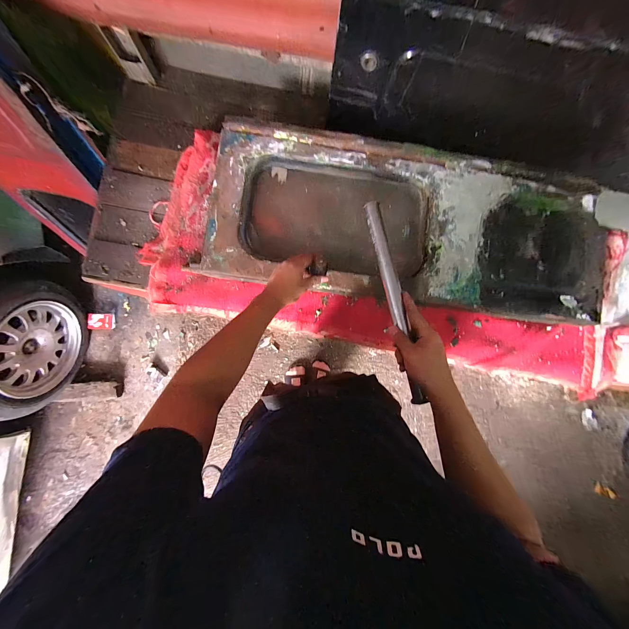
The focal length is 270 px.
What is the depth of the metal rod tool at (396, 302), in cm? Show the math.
Edge pixels: (371, 201), (421, 405)
True span parallel to the image plane ≈ 33.9 cm
Span in the image = √((421 − 371)² + (405 − 201)²) = 210 px
Distance = focal length × true span / span in the image = 270 × 33.9 / 210 = 43.6 cm
